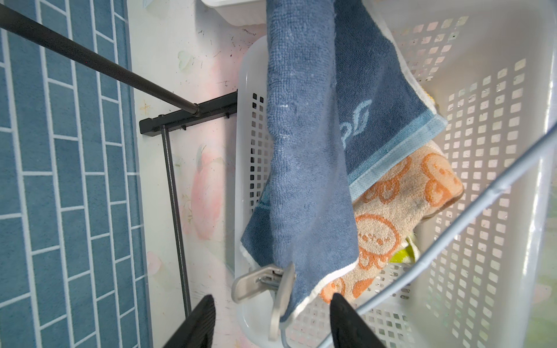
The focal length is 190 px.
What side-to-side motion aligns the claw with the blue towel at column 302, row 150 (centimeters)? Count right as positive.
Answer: 1.7
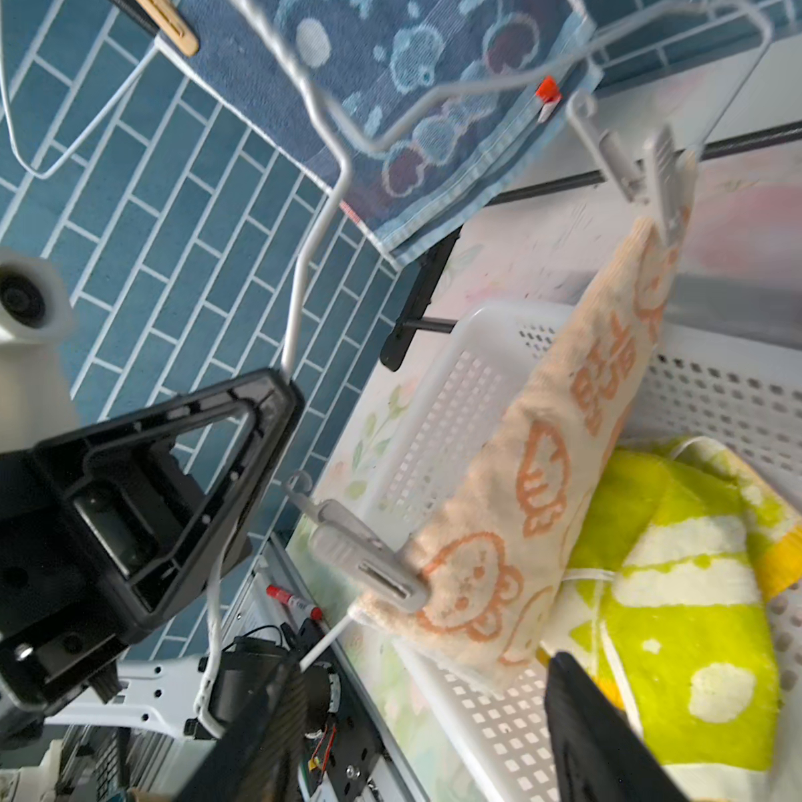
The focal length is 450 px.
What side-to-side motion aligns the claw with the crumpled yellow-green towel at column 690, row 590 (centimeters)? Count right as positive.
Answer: 15.8
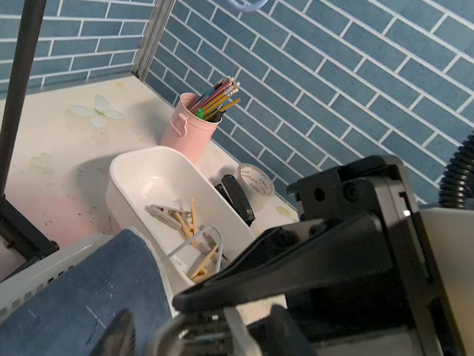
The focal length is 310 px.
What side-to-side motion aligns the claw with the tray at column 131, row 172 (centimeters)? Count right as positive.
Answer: -11.5
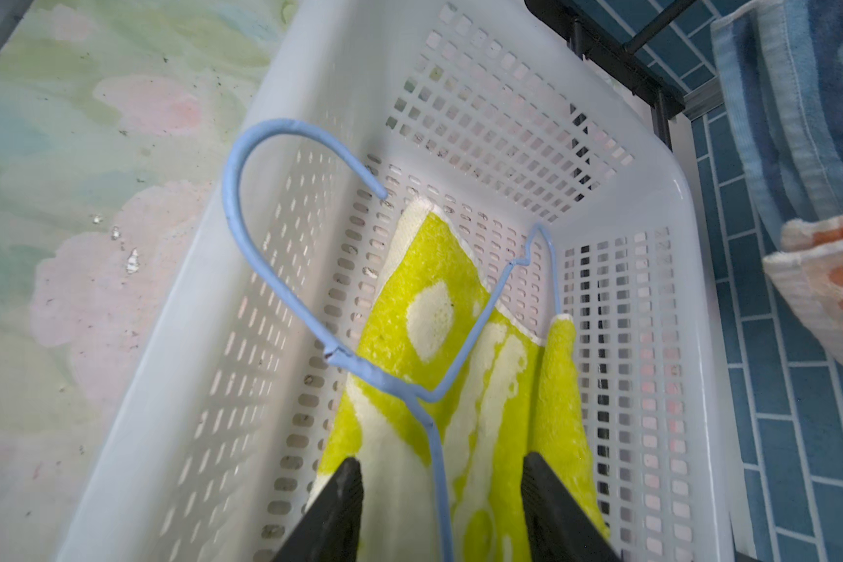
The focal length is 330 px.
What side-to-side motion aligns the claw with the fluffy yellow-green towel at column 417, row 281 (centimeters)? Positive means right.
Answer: -1.0
